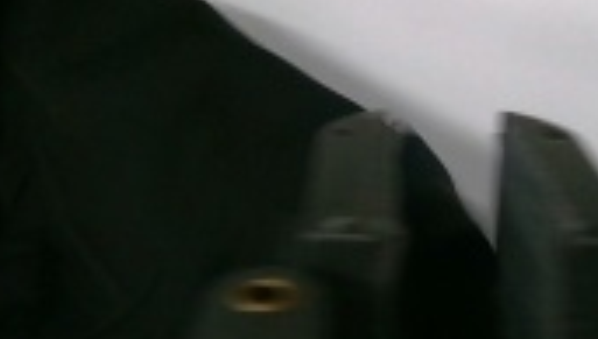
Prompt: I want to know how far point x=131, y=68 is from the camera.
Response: The camera is 20.3 centimeters from point x=131, y=68.

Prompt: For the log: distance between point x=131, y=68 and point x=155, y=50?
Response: Roughly 0.8 centimeters in a straight line.

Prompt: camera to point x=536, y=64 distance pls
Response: It's 19.1 centimeters away.

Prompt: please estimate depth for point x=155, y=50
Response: Point x=155, y=50 sits about 20.4 centimeters away.

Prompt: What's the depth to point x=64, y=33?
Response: It's 20.9 centimeters away.

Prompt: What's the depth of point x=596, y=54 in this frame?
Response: 18.4 centimeters.

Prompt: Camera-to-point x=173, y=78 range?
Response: The camera is 20.0 centimeters from point x=173, y=78.

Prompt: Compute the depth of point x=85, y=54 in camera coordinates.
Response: 20.6 centimeters, roughly.

